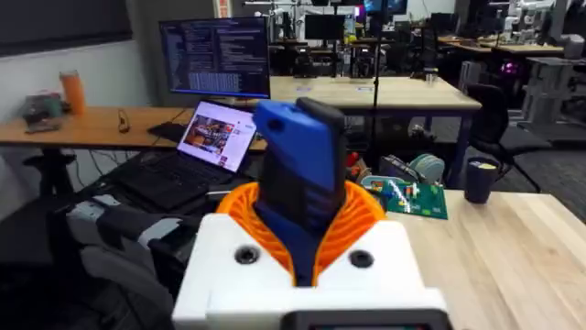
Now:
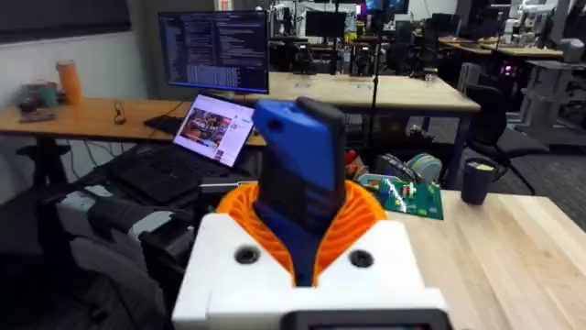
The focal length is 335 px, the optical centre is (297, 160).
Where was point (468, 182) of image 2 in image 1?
[471, 182]
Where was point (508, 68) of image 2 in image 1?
[509, 65]
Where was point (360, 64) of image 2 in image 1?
[360, 66]
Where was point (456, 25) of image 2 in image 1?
[455, 24]
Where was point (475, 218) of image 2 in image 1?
[479, 217]
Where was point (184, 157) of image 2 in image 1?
[188, 163]
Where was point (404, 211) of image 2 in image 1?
[408, 211]
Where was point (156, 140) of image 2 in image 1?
[159, 148]
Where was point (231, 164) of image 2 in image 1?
[234, 169]
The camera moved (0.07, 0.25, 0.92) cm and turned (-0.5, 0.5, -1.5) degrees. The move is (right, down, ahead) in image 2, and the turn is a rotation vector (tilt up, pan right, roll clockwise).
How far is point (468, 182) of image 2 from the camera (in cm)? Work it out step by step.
Same point in image 1: (471, 182)
Lens distortion: small
Without the rotation = (471, 182) rotated by (0.5, -0.5, 1.5) degrees = (467, 183)
Disparity in x = 467 − 468 = -1 px, too small to triangulate
Depth ≈ 83.7 cm
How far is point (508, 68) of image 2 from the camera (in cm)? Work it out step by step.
Same point in image 1: (509, 65)
Lens distortion: small
Without the rotation = (509, 65) rotated by (0.5, -0.5, 1.5) degrees = (508, 68)
Disparity in x = 508 − 508 = 0 px, too small to triangulate
Depth ≈ 419.8 cm
